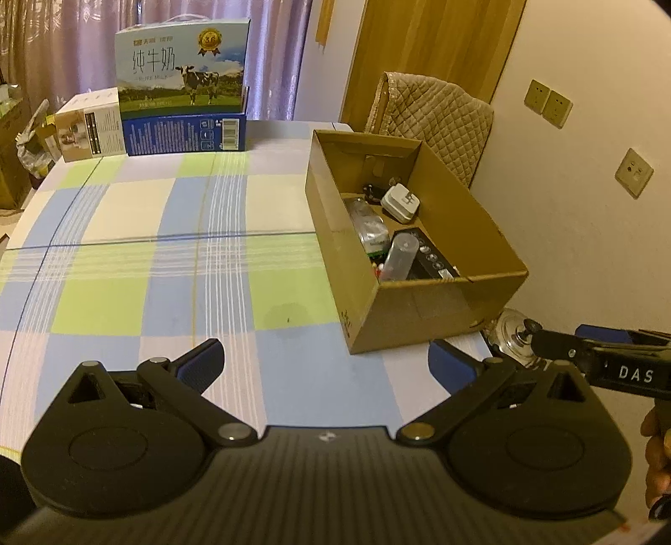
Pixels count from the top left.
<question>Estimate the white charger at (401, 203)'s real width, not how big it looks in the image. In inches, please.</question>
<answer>2.7 in.</answer>
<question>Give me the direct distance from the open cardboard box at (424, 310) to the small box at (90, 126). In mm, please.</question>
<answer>755 mm.</answer>
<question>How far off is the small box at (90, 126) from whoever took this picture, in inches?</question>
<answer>19.8 in.</answer>
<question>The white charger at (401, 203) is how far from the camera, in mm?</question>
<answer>548 mm.</answer>
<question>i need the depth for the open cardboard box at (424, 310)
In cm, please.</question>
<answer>33.0 cm.</answer>
